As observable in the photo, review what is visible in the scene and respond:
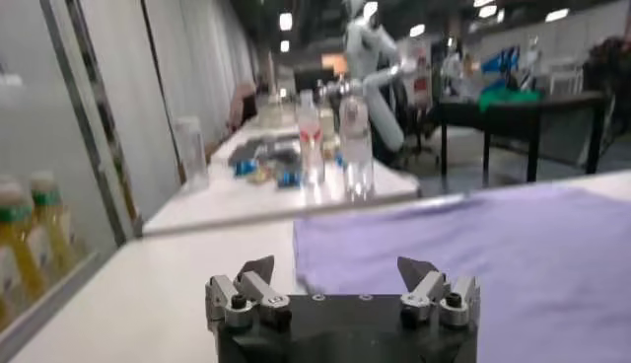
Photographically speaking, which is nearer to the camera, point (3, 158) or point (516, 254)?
point (516, 254)

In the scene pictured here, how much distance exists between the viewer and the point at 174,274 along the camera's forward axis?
0.39m

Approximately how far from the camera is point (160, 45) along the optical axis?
8.250ft

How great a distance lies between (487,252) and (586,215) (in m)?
0.17

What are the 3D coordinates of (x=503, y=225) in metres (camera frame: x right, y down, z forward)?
(0.246, 0.051, 0.424)

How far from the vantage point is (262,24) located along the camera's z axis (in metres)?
4.67

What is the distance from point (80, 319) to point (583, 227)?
1.926ft

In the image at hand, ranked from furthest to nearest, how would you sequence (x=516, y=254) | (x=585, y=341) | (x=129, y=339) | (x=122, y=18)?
(x=122, y=18), (x=516, y=254), (x=129, y=339), (x=585, y=341)

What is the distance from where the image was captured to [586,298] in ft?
0.97

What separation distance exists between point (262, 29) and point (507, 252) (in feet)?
16.44

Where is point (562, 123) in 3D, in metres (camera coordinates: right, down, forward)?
(1.866, -0.474, 2.435)

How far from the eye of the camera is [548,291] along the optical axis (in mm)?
308

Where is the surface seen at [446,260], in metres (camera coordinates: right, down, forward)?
(0.148, 0.084, 0.369)

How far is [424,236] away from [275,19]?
4939 mm

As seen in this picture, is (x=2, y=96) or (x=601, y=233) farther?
(x=2, y=96)

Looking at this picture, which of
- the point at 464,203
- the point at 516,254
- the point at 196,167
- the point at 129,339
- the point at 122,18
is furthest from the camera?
the point at 122,18

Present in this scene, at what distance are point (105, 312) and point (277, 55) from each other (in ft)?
16.14

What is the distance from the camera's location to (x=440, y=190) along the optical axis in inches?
93.78

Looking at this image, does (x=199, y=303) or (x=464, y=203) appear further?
(x=464, y=203)

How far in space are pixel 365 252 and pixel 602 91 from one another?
2.64m

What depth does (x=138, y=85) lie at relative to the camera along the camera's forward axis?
219.2cm

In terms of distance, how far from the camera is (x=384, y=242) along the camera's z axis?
0.42m

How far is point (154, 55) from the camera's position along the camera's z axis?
2.43 m
